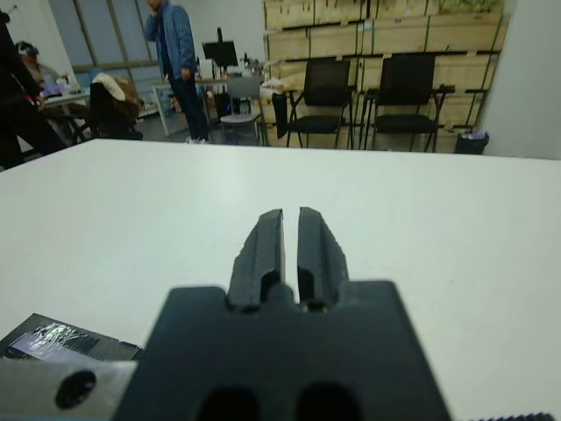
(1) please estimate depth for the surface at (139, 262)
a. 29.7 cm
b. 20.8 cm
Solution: a
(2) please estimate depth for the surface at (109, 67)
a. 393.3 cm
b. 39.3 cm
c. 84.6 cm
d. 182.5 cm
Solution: a
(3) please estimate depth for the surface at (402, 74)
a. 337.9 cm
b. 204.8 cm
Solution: b
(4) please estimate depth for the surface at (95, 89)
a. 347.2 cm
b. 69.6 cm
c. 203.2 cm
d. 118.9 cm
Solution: c
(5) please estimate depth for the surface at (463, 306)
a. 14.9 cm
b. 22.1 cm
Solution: b
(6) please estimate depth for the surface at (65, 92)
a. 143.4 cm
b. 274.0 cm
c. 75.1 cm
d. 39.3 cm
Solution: b
